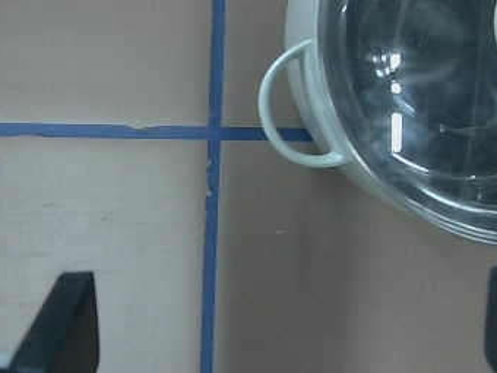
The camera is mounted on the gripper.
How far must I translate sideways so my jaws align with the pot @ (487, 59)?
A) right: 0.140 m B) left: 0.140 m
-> A
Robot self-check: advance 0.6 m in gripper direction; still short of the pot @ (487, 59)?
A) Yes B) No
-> B
